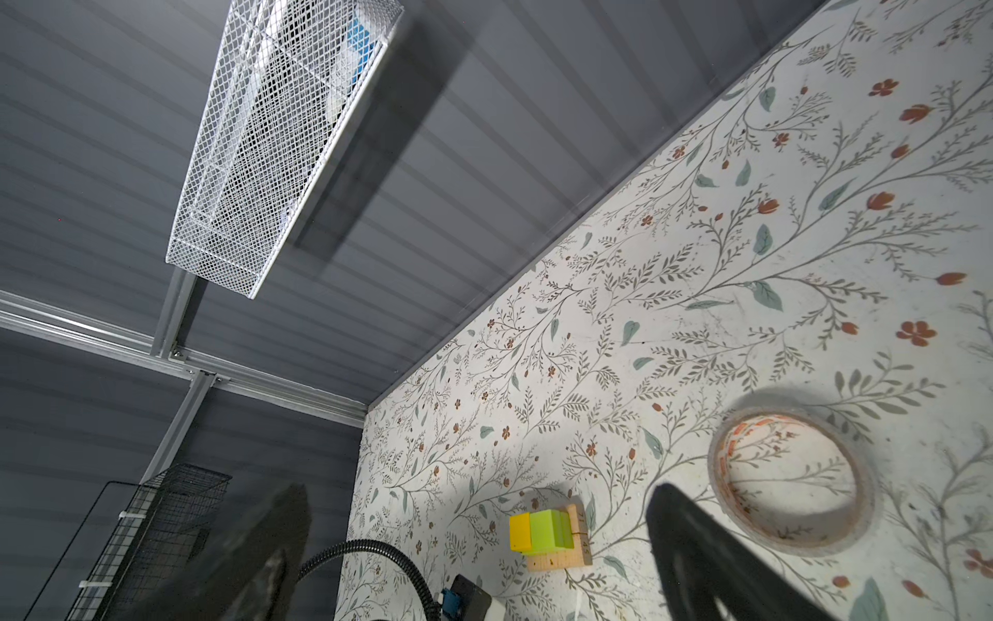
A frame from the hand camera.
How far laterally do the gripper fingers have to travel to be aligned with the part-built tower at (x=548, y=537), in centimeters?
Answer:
7.0 right
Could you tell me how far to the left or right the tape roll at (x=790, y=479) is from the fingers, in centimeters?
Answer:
23.1 right
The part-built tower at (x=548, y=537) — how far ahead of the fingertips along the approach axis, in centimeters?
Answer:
14.2
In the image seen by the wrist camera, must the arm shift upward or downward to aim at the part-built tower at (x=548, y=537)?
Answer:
down
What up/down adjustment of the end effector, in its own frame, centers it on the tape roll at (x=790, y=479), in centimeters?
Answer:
13.5 down
